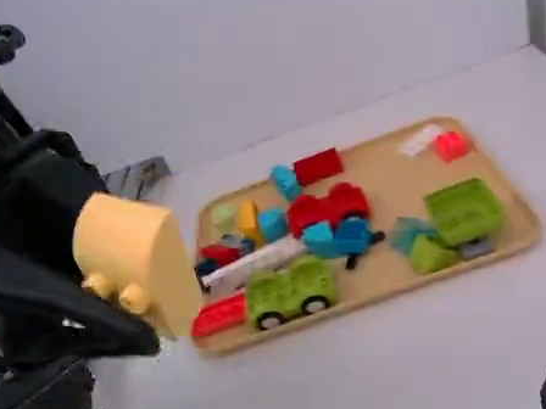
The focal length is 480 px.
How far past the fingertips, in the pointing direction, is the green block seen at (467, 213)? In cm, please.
Roughly 35 centimetres ahead of the tips.

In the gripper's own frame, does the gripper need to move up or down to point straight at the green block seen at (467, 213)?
Go down.

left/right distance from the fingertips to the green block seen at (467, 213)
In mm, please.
My estimate is 146 millimetres right.

